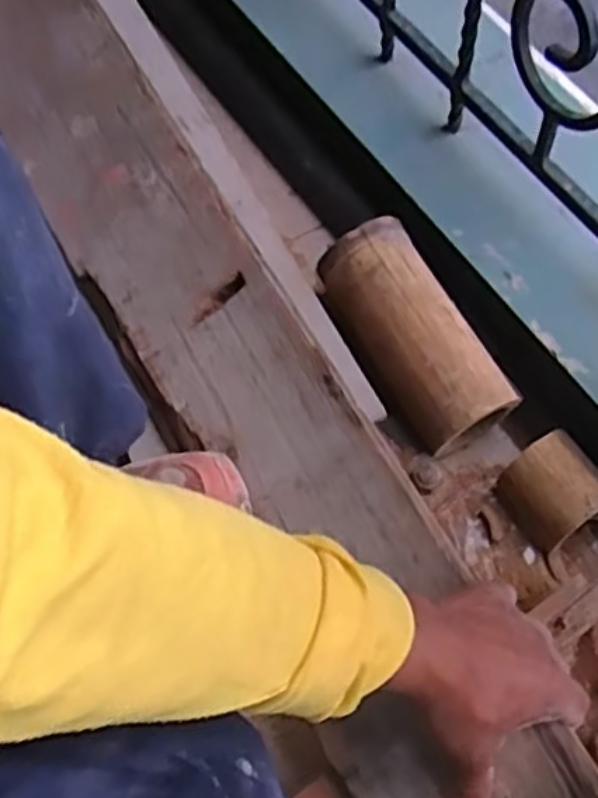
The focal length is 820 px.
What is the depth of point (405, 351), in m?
0.671
